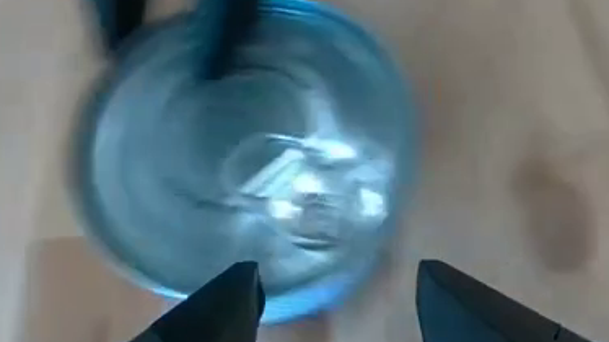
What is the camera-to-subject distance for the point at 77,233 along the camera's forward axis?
15.6 cm

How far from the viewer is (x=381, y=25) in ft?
0.599

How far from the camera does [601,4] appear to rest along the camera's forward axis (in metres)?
0.179

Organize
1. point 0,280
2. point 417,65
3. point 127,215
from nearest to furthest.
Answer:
point 127,215, point 0,280, point 417,65

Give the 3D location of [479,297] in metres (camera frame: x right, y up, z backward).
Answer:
(0.029, -0.021, -0.087)

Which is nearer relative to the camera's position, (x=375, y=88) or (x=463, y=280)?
(x=463, y=280)

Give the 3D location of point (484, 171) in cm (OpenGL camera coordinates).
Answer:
(5.2, 0.0, -15.4)

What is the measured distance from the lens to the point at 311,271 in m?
0.124

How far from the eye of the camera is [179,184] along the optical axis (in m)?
0.129

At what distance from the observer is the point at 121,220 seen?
0.125m

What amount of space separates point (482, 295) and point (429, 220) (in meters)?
0.062

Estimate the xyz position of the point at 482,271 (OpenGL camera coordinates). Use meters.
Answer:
(0.048, -0.027, -0.141)

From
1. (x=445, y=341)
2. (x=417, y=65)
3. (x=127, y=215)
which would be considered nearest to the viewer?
(x=445, y=341)

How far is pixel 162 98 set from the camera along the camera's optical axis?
13.5cm

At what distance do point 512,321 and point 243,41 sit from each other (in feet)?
0.303

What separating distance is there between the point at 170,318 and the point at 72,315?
0.084 meters

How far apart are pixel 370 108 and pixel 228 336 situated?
8.0cm

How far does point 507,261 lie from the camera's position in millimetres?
142

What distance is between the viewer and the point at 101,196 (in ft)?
0.416

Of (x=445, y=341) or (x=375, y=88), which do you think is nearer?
(x=445, y=341)

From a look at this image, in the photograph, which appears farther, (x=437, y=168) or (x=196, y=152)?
(x=437, y=168)

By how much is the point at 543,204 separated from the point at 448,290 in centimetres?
7.4

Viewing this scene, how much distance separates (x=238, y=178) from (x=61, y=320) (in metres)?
0.067
